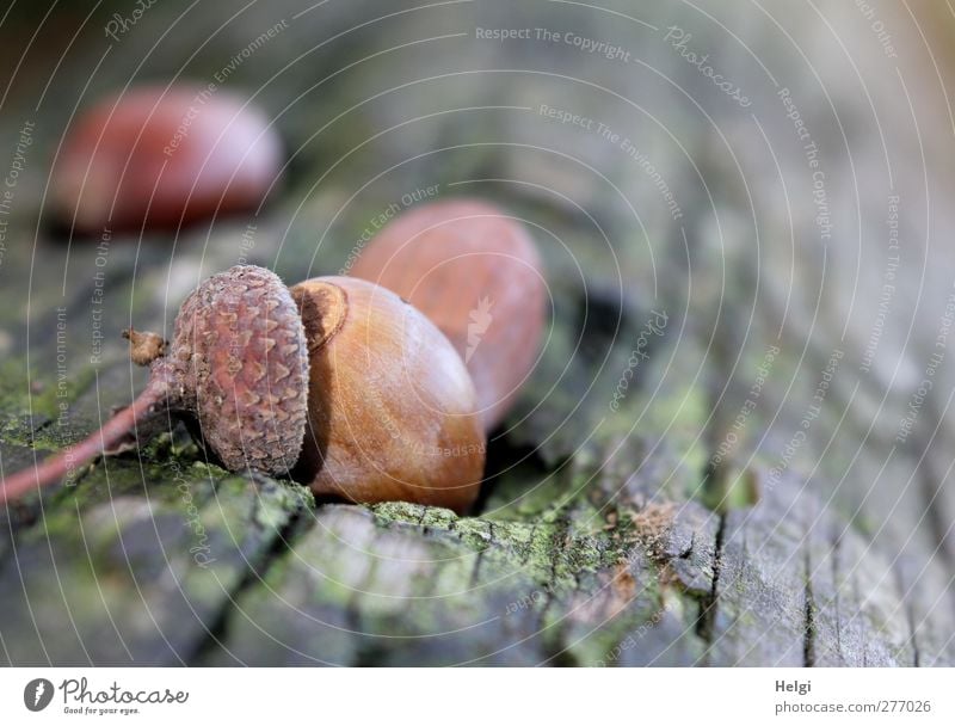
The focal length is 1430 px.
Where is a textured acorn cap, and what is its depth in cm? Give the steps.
Location: (244, 368)
Edge pixels: (229, 270), (263, 471)
Size in the image = √((263 − 229)² + (471 − 270)²) = 204 px
True size ≈ 1.5 cm
Distance = focal length × true size / size in the image = 1430 × 1.5 / 204 = 10.5 cm
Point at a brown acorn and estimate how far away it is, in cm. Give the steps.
Location: (384, 401)
Edge pixels: (327, 277), (435, 504)
Size in the image = √((435 − 327)² + (504 − 277)²) = 251 px
True size ≈ 1.9 cm
Distance = focal length × true size / size in the image = 1430 × 1.9 / 251 = 10.8 cm
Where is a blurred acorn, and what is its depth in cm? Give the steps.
Location: (468, 288)
Edge pixels: (413, 209), (528, 376)
Size in the image = √((528 − 413)² + (376 − 209)²) = 203 px
True size ≈ 1.9 cm
Distance = focal length × true size / size in the image = 1430 × 1.9 / 203 = 13.4 cm
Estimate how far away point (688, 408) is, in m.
0.14
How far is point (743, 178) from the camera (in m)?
0.17
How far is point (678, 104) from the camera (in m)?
0.18
